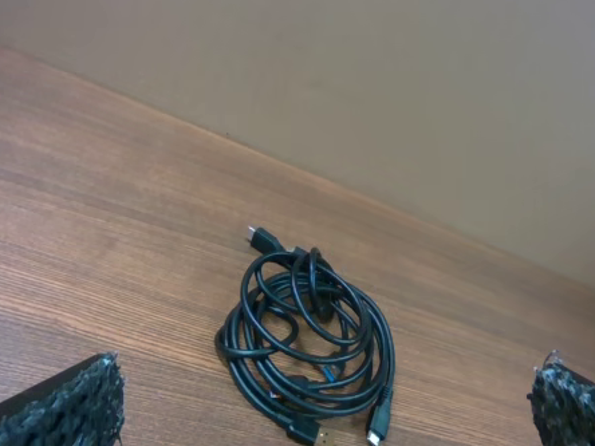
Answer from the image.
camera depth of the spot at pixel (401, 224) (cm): 61.2
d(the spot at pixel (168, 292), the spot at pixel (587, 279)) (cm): 71.2
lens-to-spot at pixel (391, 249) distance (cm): 53.3
